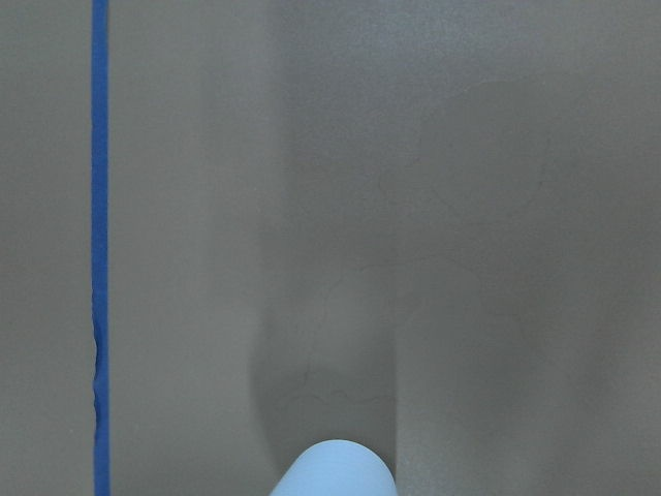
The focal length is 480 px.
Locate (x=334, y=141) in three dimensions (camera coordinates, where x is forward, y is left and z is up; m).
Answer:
(0.246, -0.003, 0.055)

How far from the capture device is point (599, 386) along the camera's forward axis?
235 millimetres

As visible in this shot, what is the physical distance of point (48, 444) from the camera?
28.1cm

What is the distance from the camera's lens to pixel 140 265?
0.27 meters

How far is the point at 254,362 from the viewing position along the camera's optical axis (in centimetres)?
25.9

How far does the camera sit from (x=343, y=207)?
24.8cm

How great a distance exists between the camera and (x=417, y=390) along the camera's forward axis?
24.8cm

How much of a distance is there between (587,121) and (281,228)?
0.522 ft

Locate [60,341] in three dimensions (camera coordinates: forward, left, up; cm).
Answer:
(27.6, 15.5, -5.4)

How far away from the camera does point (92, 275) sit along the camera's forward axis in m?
0.27

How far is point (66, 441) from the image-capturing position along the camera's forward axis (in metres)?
0.28

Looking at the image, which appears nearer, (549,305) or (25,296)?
(549,305)

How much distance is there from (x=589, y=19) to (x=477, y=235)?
0.375 feet

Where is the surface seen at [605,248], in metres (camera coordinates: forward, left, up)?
(0.231, -0.134, 0.000)

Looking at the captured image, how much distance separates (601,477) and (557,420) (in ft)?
0.12

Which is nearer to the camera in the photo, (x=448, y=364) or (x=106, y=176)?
(x=448, y=364)

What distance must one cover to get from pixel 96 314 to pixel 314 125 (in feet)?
0.53

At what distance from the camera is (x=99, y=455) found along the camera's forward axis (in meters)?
0.28

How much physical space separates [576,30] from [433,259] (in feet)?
0.42

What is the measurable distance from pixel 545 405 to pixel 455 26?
0.636ft

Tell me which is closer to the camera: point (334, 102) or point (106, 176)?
point (334, 102)
